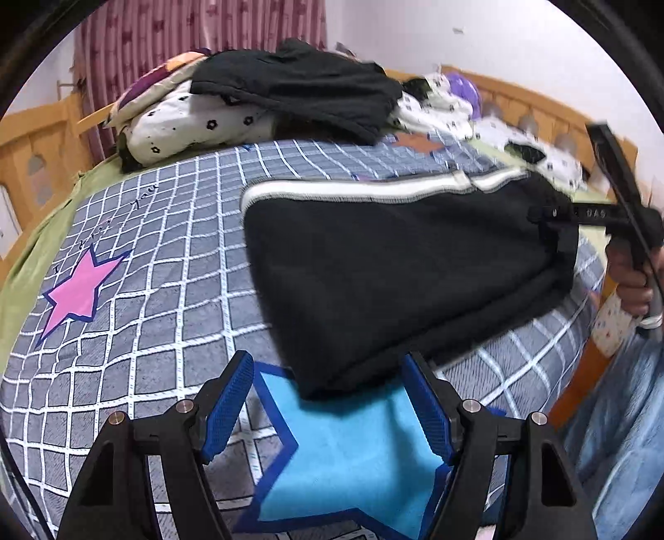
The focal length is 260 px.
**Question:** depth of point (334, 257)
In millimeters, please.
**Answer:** In this image, the depth of point (334, 257) is roughly 183 mm.

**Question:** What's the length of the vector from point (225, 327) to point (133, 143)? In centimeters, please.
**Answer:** The vector from point (225, 327) to point (133, 143) has a length of 64.2 cm.

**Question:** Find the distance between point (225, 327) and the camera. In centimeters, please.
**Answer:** In camera coordinates, point (225, 327) has a depth of 18.0 cm.

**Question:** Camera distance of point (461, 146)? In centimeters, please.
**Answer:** The range from the camera to point (461, 146) is 55.2 cm.

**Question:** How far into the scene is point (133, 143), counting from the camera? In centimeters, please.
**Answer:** From the lens, point (133, 143) is about 43.5 cm away.

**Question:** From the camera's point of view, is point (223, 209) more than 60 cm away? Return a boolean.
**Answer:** False

